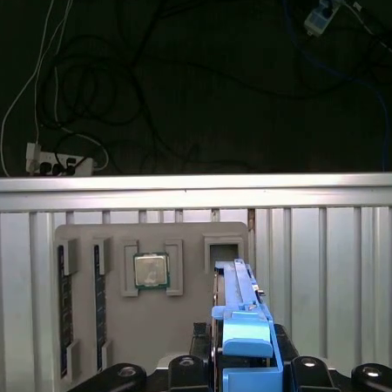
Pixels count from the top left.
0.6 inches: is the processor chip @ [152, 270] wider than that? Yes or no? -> yes
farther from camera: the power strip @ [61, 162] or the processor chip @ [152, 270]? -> the power strip
